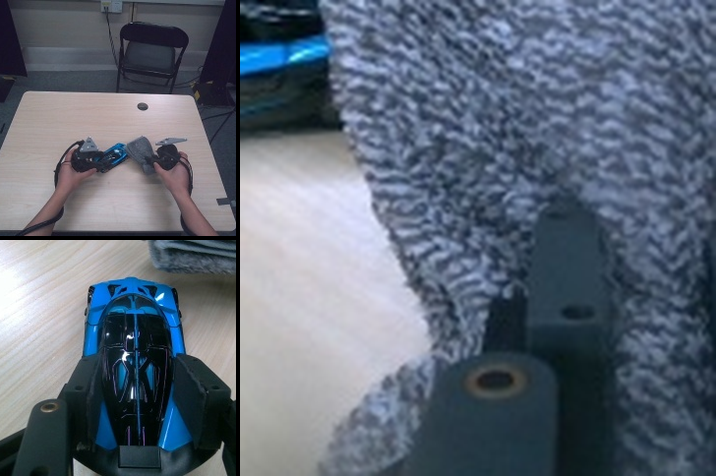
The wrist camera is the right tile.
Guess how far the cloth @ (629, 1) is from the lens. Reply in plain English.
From the viewpoint of this photo, the cloth @ (629, 1) is 9.2 cm away.
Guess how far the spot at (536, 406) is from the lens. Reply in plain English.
The spot at (536, 406) appears at a camera distance of 6.7 cm.
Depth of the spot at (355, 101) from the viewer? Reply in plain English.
The spot at (355, 101) appears at a camera distance of 10.0 cm.
